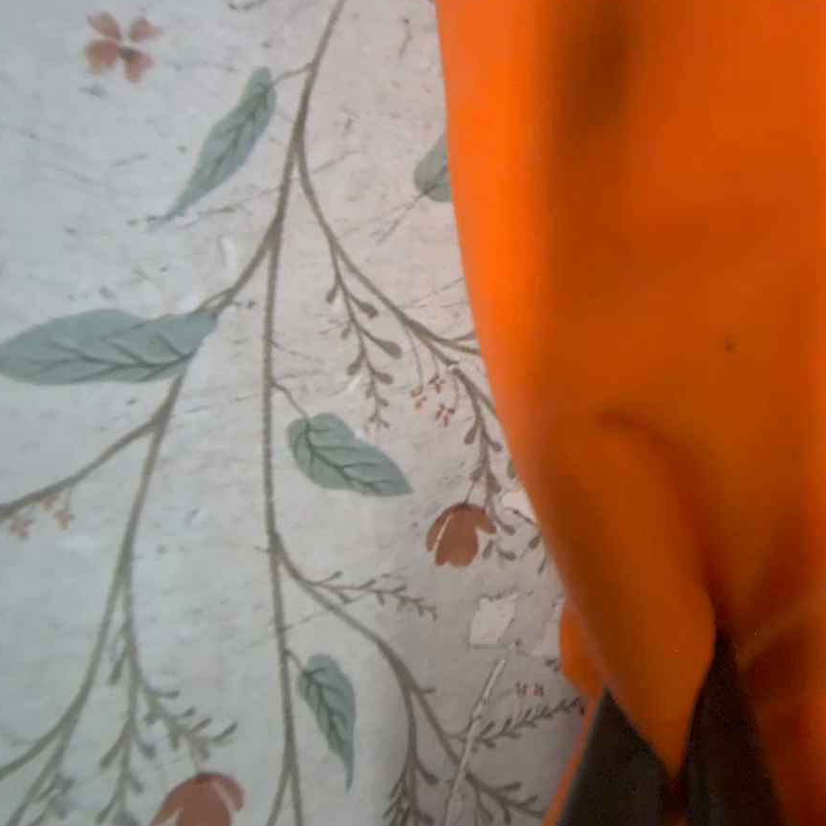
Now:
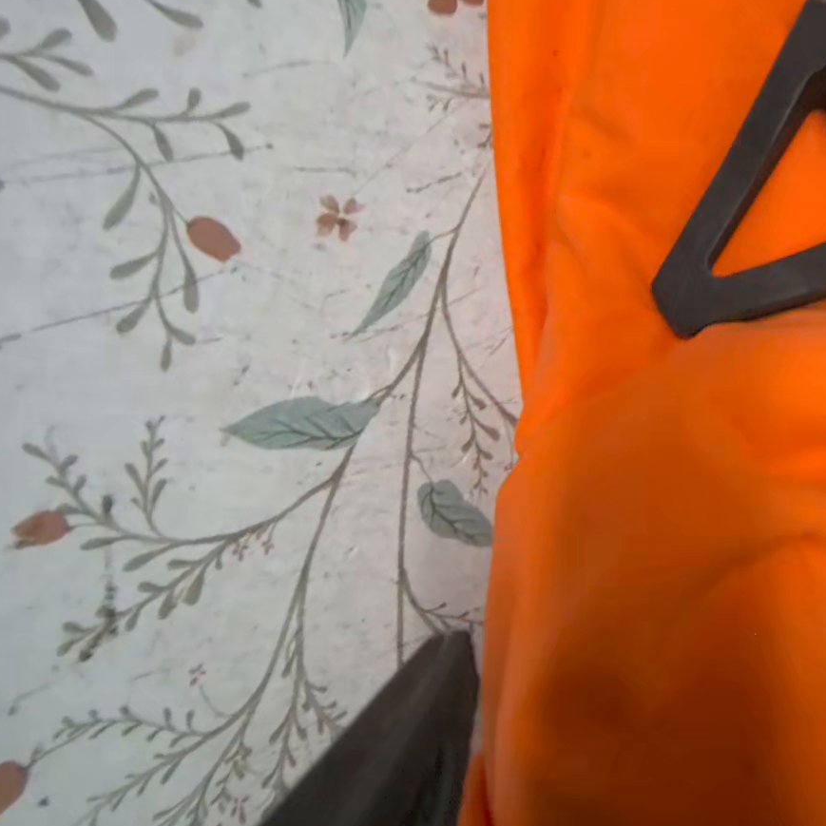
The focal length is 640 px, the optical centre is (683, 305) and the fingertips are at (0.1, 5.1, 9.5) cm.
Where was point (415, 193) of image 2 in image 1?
[243, 11]
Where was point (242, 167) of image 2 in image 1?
out of view
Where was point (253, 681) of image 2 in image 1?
[65, 694]
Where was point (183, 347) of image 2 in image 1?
out of view
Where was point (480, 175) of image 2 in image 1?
out of view
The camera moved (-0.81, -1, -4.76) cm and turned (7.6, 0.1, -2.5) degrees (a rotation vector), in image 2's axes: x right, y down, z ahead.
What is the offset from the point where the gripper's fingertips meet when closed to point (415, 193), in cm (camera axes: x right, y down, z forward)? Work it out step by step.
Match in image 1: (243, 11)
Lens distortion: small
Without the rotation = (243, 11) rotated by (-7.6, -0.1, 2.5) degrees = (275, 91)
Disparity in x = 275 − 415 = -140 px
Pixels from centre = 275 − 683 = -408 px
Depth = (focal length × move right − pixels from centre × move ahead) ÷ disparity = (640 × (-0.81) − (-408) × (-4.76)) ÷ (-140) = (-518.4 − 1942.08) ÷ (-140) = -2460.48 ÷ (-140) = 17.6 cm
Right of the camera ≈ -7.4 cm
Down from the camera ≈ -2.9 cm
From the fingertips = (right, down, depth) − fingertips = (-7.4, -2.9, 17.6) − (0.1, 5.1, 9.5) = (-7.5, -8.0, 8.1) cm
Between the fingers? no
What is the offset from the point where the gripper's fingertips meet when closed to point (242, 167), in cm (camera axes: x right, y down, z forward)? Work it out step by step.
Match in image 1: out of view, so can't triangulate
Depth ≈ 15.3 cm
Right of the camera ≈ -10.5 cm
Down from the camera ≈ -3.1 cm
From the fingertips = (right, down, depth) − fingertips = (-10.5, -3.1, 15.3) − (0.1, 5.1, 9.5) = (-10.6, -8.2, 5.8) cm
Between the fingers? no
